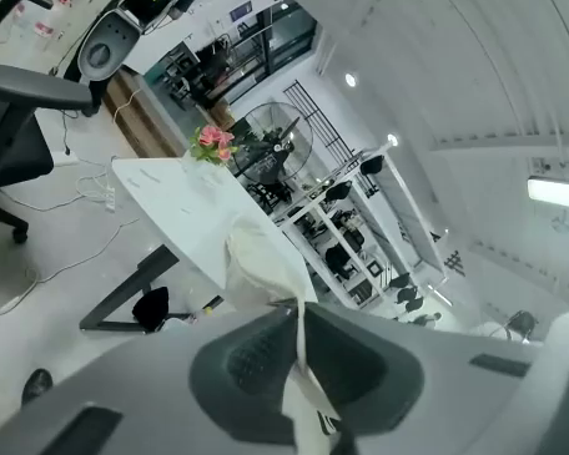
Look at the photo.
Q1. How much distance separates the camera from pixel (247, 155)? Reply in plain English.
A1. Looks like 5.4 ft.

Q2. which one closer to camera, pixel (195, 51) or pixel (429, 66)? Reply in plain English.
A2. Pixel (429, 66), by the look of it.

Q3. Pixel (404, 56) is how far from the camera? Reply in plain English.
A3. Estimated at 4.7 ft.

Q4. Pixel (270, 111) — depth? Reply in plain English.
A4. Roughly 4.7 ft.

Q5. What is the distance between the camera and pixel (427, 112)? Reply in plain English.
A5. Maybe 5.8 ft.

